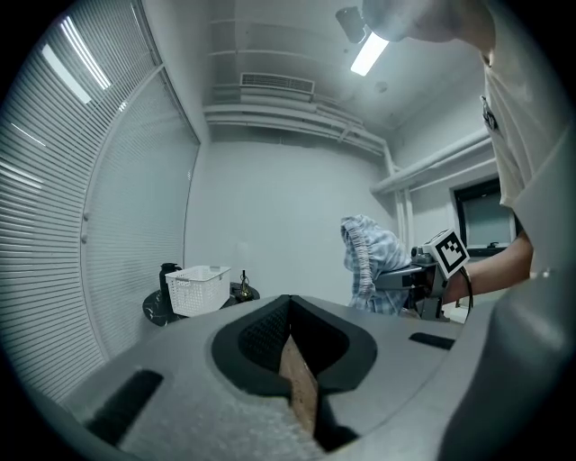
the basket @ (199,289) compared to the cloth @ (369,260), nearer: the cloth
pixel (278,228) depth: 5.8ft
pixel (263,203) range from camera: 5.8ft
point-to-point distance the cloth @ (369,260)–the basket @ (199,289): 2.1ft
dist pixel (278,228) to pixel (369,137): 6.6ft
